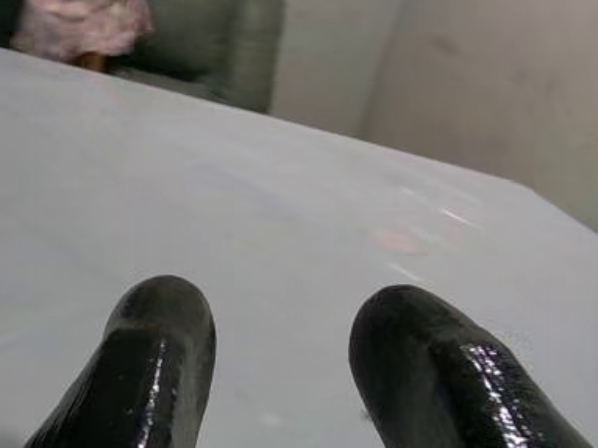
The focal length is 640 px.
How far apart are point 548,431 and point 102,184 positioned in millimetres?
391

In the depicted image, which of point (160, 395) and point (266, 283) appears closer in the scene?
point (160, 395)

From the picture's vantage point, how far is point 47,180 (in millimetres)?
396

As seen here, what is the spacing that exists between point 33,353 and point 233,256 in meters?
0.162

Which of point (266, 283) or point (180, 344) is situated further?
point (266, 283)

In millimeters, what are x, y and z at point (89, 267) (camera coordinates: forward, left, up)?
(311, 106, -22)

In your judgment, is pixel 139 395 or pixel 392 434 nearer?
pixel 139 395

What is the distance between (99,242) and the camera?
1.108 ft

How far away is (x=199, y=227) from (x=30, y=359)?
0.186 meters

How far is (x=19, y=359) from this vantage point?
22.6 cm

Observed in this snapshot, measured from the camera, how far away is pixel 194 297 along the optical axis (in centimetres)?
9.6

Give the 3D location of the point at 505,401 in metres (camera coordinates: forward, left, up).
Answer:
(0.068, -0.022, -0.019)

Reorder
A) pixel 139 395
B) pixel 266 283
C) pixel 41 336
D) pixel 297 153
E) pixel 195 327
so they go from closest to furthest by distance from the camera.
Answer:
pixel 139 395
pixel 195 327
pixel 41 336
pixel 266 283
pixel 297 153

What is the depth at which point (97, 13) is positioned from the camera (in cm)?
108.4

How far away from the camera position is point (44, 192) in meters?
0.377

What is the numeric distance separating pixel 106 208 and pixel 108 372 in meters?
0.335

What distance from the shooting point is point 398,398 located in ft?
0.283

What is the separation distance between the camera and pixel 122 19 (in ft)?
3.665

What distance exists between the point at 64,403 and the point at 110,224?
31.1cm

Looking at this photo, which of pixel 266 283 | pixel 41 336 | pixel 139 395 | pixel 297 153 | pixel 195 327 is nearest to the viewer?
pixel 139 395

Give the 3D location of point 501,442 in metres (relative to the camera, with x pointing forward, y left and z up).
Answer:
(0.064, -0.020, -0.022)

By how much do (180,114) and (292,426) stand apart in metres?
0.504

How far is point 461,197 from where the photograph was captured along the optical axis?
73.9 cm
